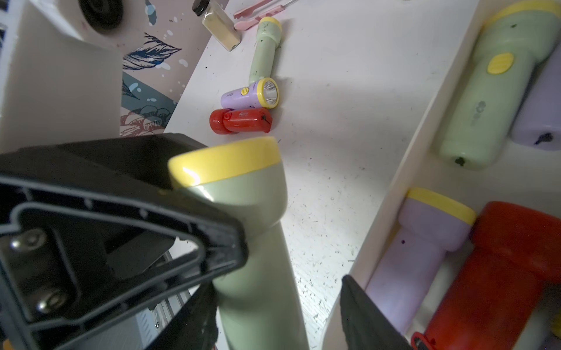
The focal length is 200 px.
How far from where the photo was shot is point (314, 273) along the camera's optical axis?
22.9 centimetres

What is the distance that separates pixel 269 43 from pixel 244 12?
0.15m

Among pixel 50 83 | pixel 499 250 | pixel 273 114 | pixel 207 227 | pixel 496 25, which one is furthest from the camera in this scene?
pixel 273 114

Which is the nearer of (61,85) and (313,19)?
(61,85)

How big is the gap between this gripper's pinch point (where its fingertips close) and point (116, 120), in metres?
0.12

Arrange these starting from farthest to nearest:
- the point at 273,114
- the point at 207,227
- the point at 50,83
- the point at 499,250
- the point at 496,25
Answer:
the point at 273,114 → the point at 496,25 → the point at 499,250 → the point at 50,83 → the point at 207,227

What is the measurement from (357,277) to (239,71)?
43.2 cm

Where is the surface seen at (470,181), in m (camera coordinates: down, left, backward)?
(0.007, -0.167, -0.171)

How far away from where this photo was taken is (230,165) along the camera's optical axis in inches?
2.55

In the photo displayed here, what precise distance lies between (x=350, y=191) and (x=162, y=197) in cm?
20.9

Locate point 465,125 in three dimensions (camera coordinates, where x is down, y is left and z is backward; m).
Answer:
(-0.035, -0.148, -0.155)

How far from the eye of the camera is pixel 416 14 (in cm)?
24.5

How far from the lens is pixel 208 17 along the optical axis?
1.368 ft

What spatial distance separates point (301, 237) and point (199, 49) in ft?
2.15

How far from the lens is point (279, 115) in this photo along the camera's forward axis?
332 millimetres

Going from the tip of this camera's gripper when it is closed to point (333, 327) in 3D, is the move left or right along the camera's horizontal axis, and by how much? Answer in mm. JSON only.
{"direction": "right", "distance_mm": 39}

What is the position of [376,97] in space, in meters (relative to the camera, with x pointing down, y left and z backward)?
(-0.088, -0.122, -0.245)

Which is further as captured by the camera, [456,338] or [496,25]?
[496,25]

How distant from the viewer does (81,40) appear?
8.3 cm

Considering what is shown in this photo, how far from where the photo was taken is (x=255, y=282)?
0.07m

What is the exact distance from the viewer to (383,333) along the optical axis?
6.2 centimetres

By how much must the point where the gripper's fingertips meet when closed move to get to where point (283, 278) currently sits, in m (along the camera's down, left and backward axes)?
(-0.011, -0.001, 0.016)

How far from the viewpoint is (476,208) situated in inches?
6.50

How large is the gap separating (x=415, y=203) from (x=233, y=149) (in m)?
0.16

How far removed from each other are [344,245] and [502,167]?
14.9 cm

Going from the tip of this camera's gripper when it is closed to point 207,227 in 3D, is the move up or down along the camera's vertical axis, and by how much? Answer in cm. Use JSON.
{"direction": "up", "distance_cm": 3.5}

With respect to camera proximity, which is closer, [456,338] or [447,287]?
[456,338]
